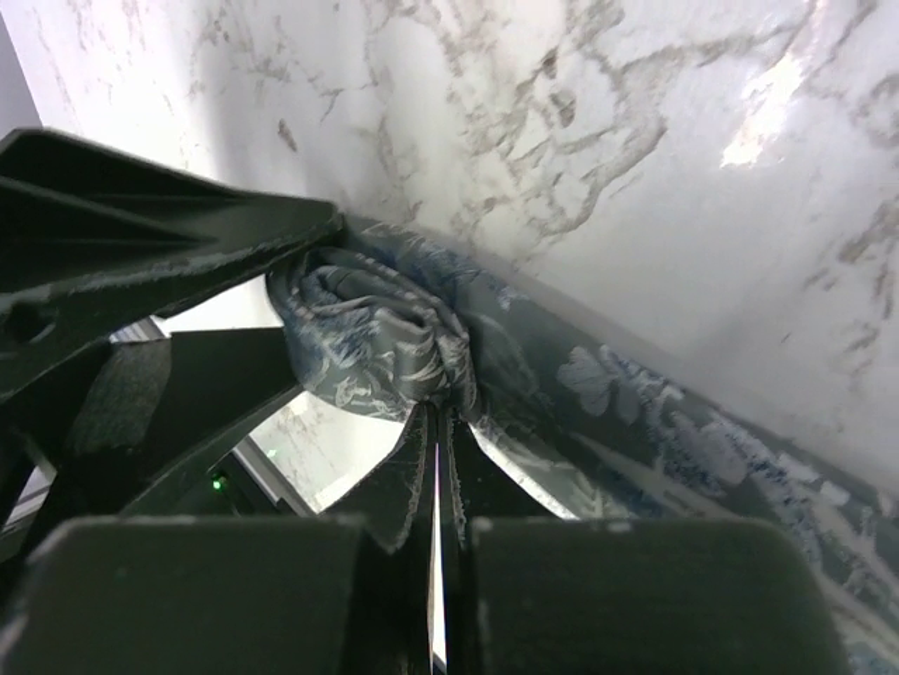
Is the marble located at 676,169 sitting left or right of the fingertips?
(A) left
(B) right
B
